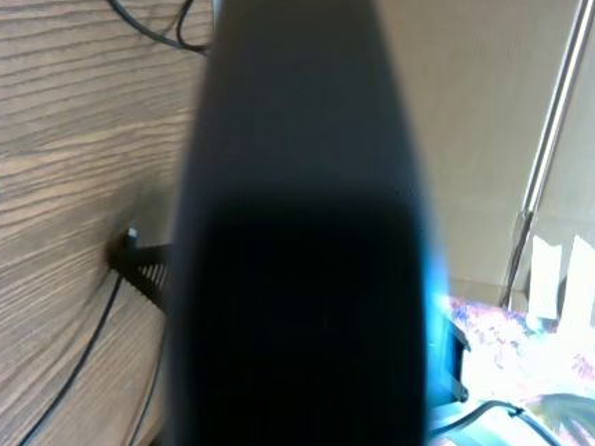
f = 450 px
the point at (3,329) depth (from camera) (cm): 29
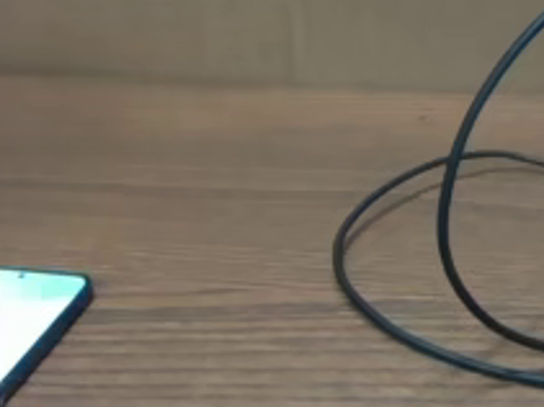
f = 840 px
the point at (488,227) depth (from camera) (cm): 45
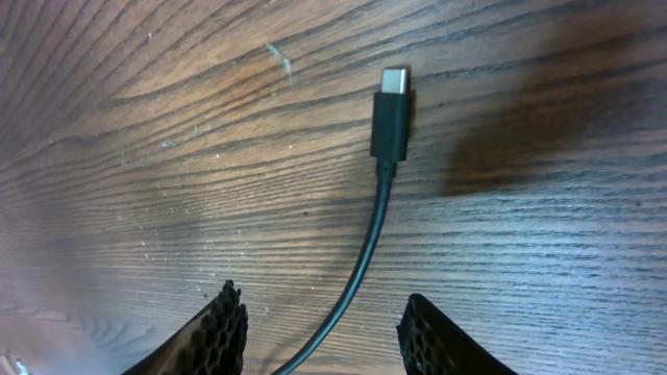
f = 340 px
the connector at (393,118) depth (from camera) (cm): 10
